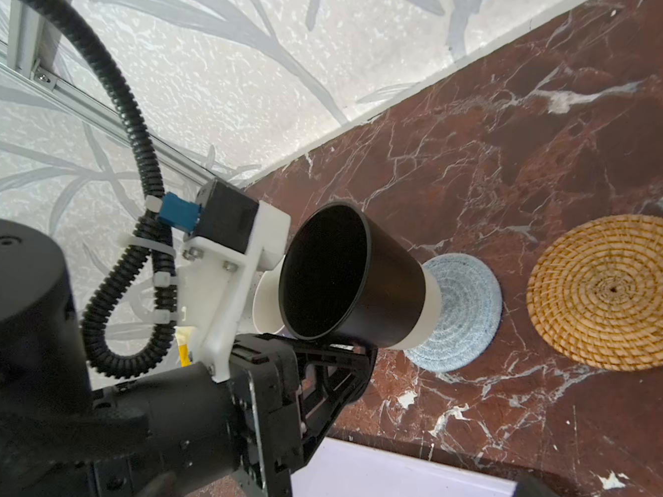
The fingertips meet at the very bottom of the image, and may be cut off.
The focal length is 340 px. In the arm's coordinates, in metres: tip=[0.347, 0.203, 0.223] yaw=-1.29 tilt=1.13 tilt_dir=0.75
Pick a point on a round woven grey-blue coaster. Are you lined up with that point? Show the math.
Round woven grey-blue coaster: at (465, 320)
Where the gripper would land if lowered straight down: (547, 483)
Gap right in the image ≈ -0.033 m
Gap up in the image ≈ 0.122 m
Image right, in the arm's axes = (cos(yaw), sin(yaw)) = (cos(-1.29), sin(-1.29)) = (0.277, -0.961)
Image up, in the arm's axes = (-sin(yaw), cos(yaw)) = (0.961, 0.277)
Move = gap right × image right + gap up × image up = -0.033 × (0.277, -0.961) + 0.122 × (0.961, 0.277) = (0.108, 0.066) m
Target = tip + move = (0.347, 0.203) + (0.108, 0.066) = (0.455, 0.269) m
Distance to move = √(0.108² + 0.066²) = 0.127 m
Lined up (within 0.02 m)? 0.127 ≥ 0.02, so no
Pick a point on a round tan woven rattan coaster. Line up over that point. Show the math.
Round tan woven rattan coaster: at (624, 289)
Where the gripper would land if lowered straight down: (547, 483)
Gap right in the image ≈ 0.078 m
Gap up in the image ≈ 0.112 m
Image right, in the arm's axes = (cos(yaw), sin(yaw)) = (cos(-1.29), sin(-1.29)) = (0.277, -0.961)
Image up, in the arm's axes = (-sin(yaw), cos(yaw)) = (0.961, 0.277)
Move = gap right × image right + gap up × image up = 0.078 × (0.277, -0.961) + 0.112 × (0.961, 0.277) = (0.129, -0.044) m
Target = tip + move = (0.347, 0.203) + (0.129, -0.044) = (0.476, 0.159) m
Distance to move = √(0.129² + (-0.044)²) = 0.136 m
Lined up before moving (within 0.02 m)? 0.136 ≥ 0.02, so no
